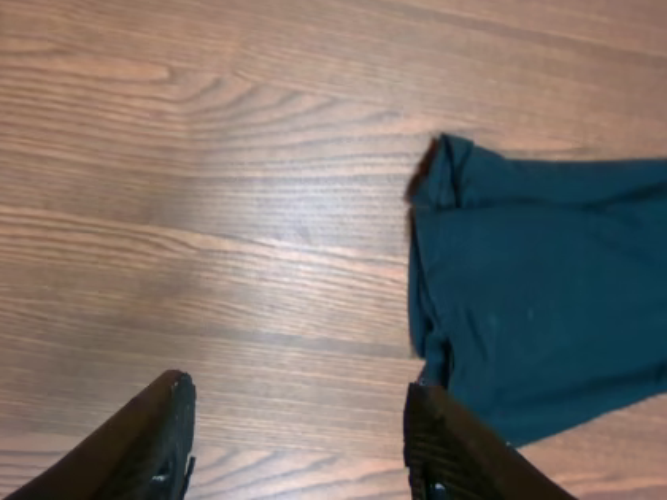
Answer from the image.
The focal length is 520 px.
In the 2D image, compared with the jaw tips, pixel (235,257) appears higher.
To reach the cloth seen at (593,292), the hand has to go right.
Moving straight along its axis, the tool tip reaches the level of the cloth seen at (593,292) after 29.5 cm.
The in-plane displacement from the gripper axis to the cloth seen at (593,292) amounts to 24.8 cm right and 18.1 cm down.
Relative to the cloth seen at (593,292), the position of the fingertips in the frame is lower.
